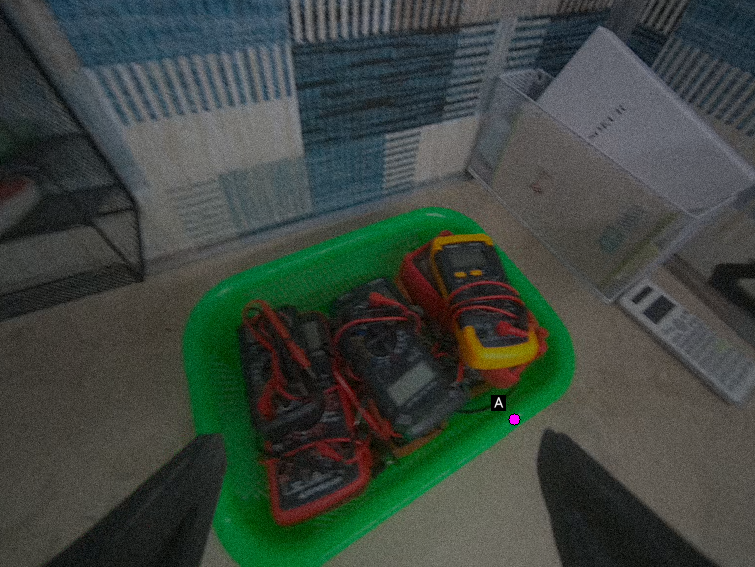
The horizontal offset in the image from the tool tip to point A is 0.12 metres right.
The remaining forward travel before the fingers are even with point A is 0.15 metres.
